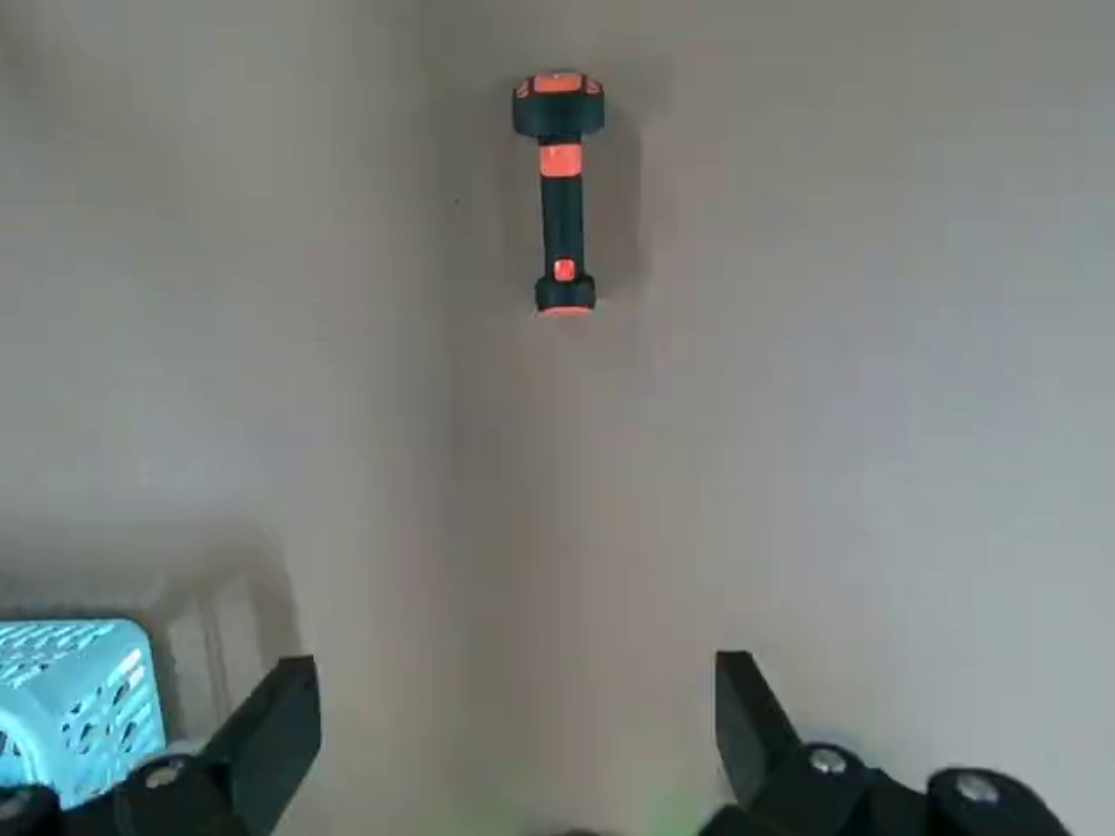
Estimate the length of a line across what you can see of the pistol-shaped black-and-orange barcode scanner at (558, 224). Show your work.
True size ≈ 17.3 cm
Edges: (558, 72), (558, 314)
Apparent size = 314 − 72 = 242 px
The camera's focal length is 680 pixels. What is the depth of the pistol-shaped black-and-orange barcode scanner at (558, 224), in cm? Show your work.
Distance from the camera = focal length × true size ÷ apparent size = 680 × 17.3 ÷ 242 = 48.6 cm
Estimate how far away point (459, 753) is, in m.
0.671
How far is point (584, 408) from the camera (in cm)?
59.9
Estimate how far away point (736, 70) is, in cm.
54.1
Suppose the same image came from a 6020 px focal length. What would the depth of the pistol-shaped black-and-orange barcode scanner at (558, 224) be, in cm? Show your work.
Distance from the camera = focal length × true size ÷ apparent size = 6020 × 17.3 ÷ 242 = 430.4 cm
